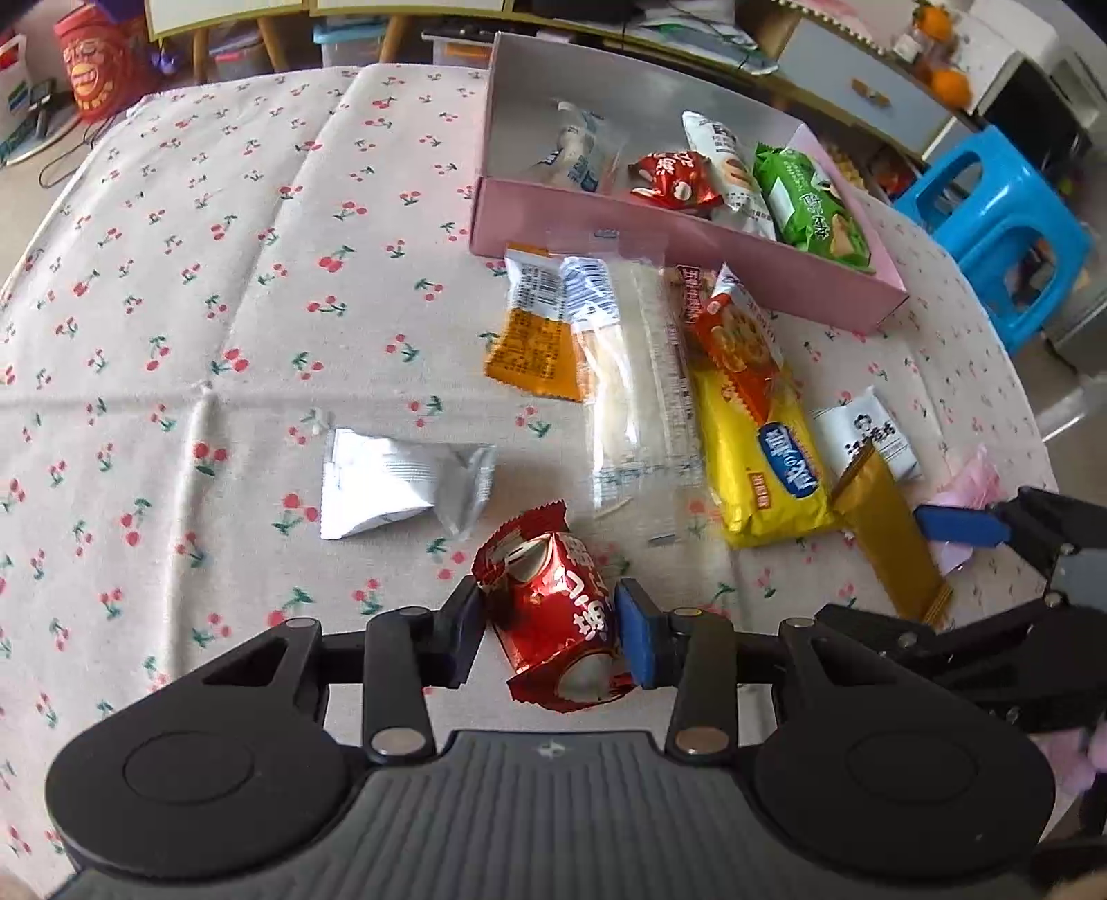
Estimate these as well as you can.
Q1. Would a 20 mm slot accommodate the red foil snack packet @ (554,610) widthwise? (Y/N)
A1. N

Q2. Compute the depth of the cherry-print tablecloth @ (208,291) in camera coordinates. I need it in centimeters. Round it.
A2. ~19 cm

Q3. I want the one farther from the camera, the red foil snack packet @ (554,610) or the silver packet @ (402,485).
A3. the silver packet

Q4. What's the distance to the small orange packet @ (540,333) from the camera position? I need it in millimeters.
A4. ~199 mm

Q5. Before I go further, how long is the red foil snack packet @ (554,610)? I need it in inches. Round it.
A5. ~2 in

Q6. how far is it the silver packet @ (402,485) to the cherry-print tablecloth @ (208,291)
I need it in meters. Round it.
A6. ~0.14 m

